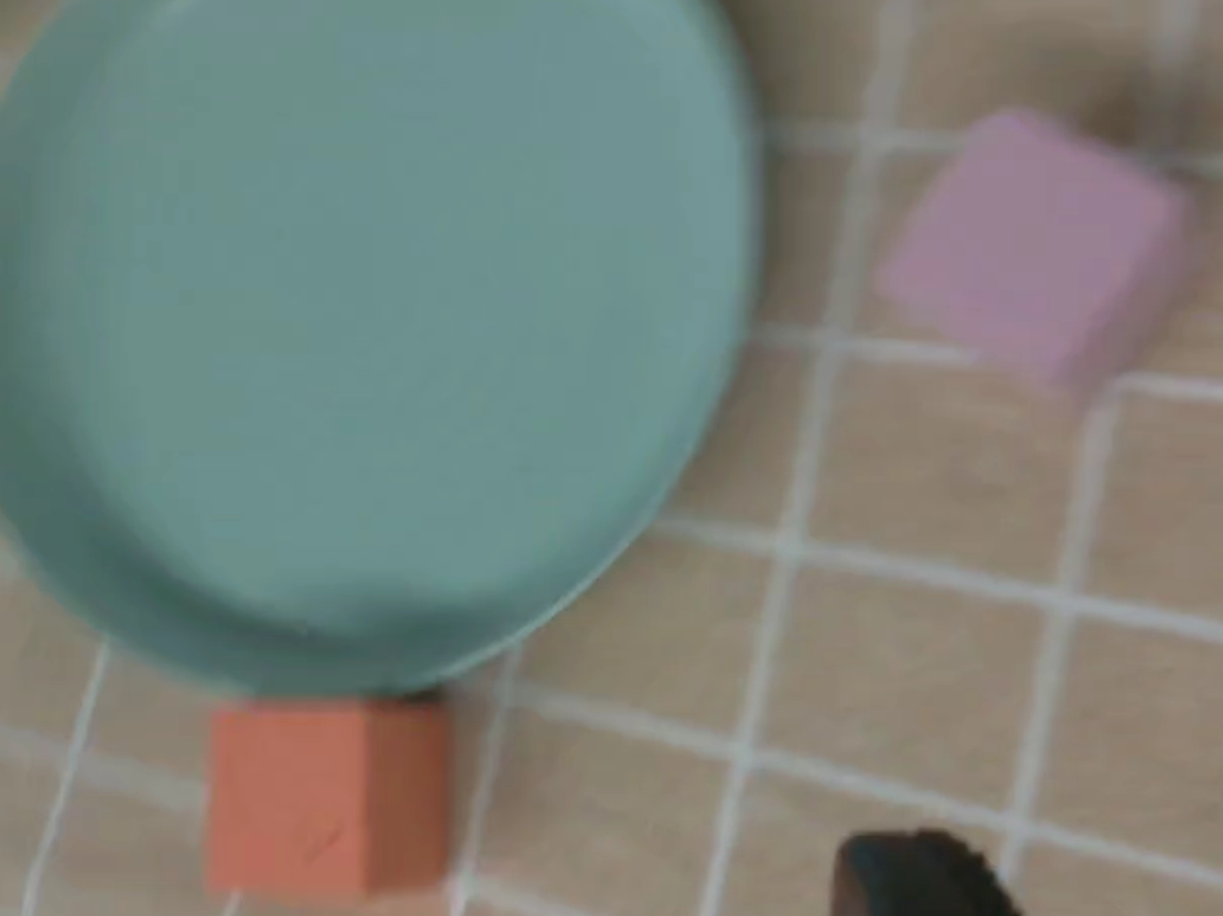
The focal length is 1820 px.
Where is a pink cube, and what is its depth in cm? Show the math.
Pixel: (1039, 264)
Endpoints: (932, 183), (1159, 320)
Size in the image = √((1159 - 932)² + (320 - 183)²) = 265 px
Real size ≈ 4.4 cm
Distance = focal length × real size / size in the image = 1820 × 4.4 / 265 = 30.2 cm
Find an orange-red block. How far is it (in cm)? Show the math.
Pixel: (334, 772)
Endpoints: (211, 800), (450, 800)
Size in the image = 450 - 211 = 239 px
Real size ≈ 4.7 cm
Distance = focal length × real size / size in the image = 1820 × 4.7 / 239 = 35.8 cm
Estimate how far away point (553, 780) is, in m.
0.351
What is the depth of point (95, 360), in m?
0.412
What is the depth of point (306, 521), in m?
0.382
